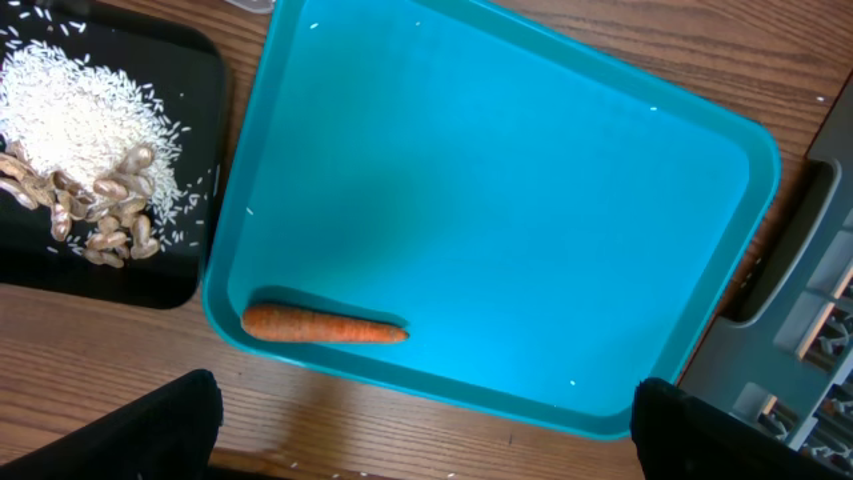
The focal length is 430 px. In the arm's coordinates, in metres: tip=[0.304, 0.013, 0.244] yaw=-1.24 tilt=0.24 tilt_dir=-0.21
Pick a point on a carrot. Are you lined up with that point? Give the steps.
Carrot: at (273, 322)
Where the gripper would land: (386, 206)
Error right in the image ~ -0.087 m
Error up in the image ~ -0.083 m
Image right, in the arm's axes = (cos(yaw), sin(yaw)) = (cos(-1.24), sin(-1.24)) = (0.325, -0.946)
Image up, in the arm's axes = (-sin(yaw), cos(yaw)) = (0.946, 0.325)
Move = error right * image right + error up * image up = -0.087 * (0.325, -0.946) + (-0.083) * (0.946, 0.325) = (-0.107, 0.055) m
Target = tip + move = (0.304, 0.013) + (-0.107, 0.055) = (0.197, 0.068) m
Distance to move = sqrt((-0.107)**2 + 0.055**2) = 0.120 m
Lined up (within 0.02 m)? 0.120 >= 0.02, so no
